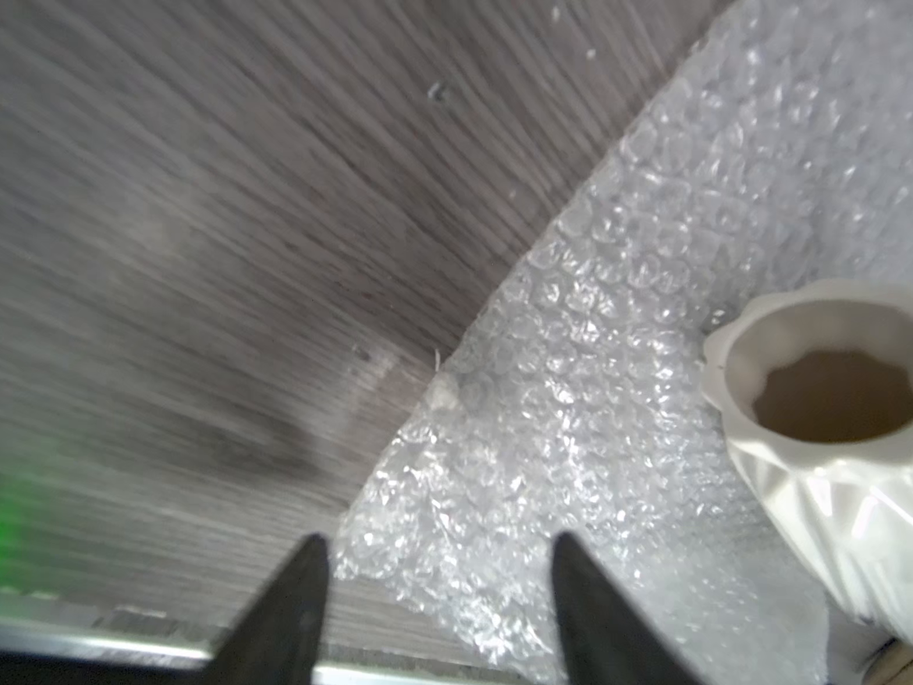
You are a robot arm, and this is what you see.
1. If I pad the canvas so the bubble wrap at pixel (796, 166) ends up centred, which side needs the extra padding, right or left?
right
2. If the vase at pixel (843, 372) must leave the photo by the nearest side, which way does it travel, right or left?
right
